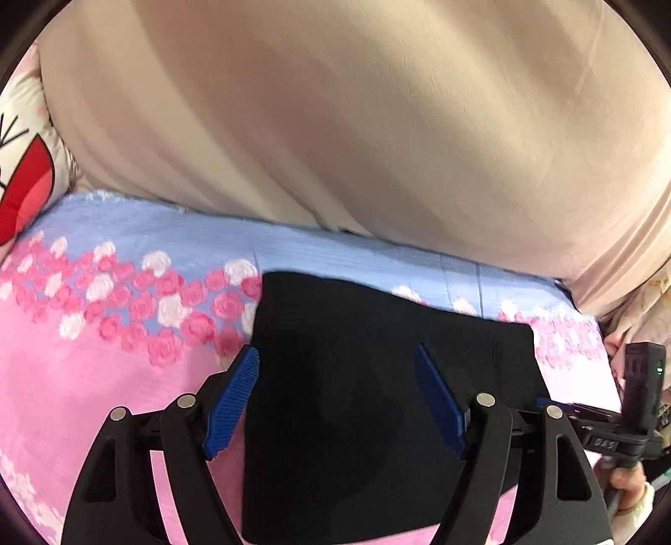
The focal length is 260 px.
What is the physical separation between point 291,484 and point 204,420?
12.2 cm

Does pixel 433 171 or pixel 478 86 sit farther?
pixel 433 171

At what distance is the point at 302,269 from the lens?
0.947ft

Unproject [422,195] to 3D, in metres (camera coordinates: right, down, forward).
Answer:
(0.076, -0.078, 0.218)

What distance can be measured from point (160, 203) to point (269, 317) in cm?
25.2

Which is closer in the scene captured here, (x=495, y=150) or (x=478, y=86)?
(x=478, y=86)

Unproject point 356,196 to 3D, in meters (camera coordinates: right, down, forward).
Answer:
(0.017, -0.084, 0.247)

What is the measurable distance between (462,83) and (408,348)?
0.223 metres

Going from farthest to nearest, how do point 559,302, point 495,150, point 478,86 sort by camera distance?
point 559,302, point 495,150, point 478,86

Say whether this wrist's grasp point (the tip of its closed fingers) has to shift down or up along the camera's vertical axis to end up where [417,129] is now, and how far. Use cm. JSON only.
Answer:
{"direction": "up", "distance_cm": 14.5}

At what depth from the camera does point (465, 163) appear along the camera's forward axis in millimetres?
174

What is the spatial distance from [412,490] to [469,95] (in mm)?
291

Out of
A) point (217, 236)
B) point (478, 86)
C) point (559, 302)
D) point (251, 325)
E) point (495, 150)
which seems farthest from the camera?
point (559, 302)

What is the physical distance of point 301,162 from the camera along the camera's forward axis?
219 mm

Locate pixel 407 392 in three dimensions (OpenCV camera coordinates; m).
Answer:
(0.058, 0.093, 0.201)

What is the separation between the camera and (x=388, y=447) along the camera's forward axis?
168mm

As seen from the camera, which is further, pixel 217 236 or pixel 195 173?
pixel 217 236

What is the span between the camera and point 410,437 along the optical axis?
0.578ft

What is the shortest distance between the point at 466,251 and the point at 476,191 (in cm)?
12.3

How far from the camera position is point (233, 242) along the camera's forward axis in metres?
0.287

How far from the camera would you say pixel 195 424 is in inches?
2.46

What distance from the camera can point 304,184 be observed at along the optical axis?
0.811 feet

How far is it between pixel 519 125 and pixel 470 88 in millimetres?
54

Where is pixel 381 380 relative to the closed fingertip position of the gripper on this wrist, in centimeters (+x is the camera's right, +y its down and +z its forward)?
(3.6, 4.8, 7.3)

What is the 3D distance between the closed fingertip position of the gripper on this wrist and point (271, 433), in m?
0.094

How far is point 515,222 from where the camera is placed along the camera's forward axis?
224 millimetres

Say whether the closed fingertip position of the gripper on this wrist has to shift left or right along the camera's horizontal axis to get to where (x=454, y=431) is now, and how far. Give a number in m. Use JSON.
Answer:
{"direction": "right", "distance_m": 0.037}
